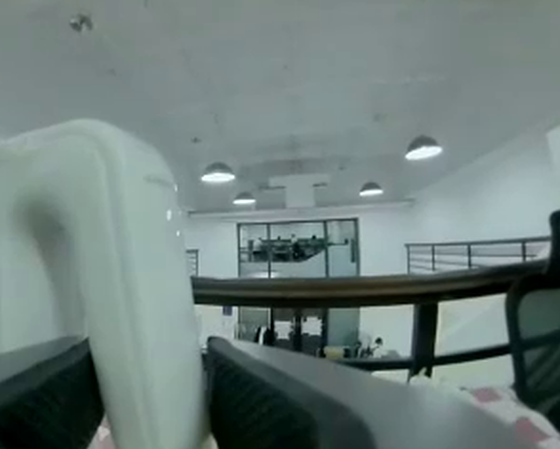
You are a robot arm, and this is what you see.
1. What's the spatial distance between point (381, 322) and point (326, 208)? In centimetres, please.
About 321.6 cm.
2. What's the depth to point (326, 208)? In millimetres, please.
Estimated at 8105 mm.
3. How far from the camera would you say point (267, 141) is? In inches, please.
About 225.6 in.
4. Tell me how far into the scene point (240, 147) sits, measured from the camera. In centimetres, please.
It's about 583.9 cm away.
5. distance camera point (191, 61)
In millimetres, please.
Depth: 3197 mm.
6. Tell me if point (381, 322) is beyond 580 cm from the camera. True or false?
True
